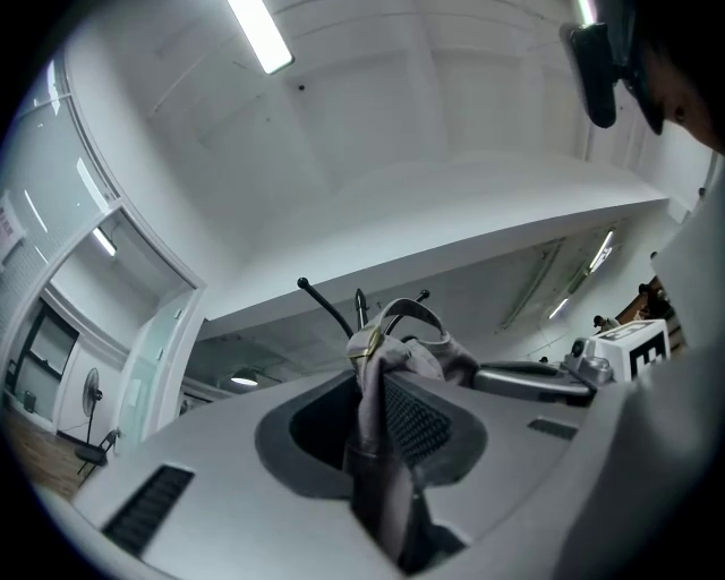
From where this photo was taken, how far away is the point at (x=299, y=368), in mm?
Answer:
About 4514 millimeters
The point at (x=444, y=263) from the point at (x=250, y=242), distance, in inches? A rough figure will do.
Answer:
About 77 inches
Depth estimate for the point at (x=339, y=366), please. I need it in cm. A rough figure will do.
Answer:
About 498 centimeters
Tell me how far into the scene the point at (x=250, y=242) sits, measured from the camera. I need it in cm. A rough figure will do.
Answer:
About 170 centimeters
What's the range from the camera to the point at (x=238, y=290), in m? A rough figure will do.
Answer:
About 1.23 meters
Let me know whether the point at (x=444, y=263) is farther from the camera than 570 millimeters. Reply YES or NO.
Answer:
YES
